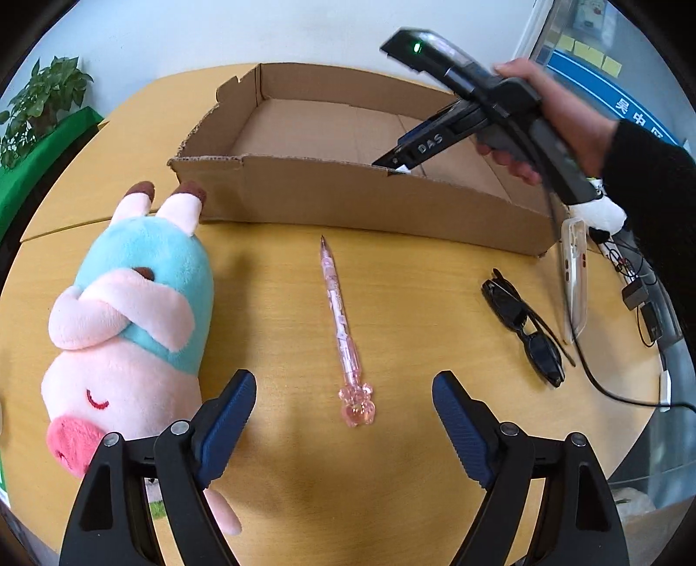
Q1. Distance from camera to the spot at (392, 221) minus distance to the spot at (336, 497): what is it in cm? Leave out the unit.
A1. 9.2

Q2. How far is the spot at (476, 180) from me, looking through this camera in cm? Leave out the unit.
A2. 35.5

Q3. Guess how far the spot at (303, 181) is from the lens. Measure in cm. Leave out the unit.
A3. 19.0

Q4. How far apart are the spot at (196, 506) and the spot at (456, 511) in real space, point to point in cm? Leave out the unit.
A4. 20.3

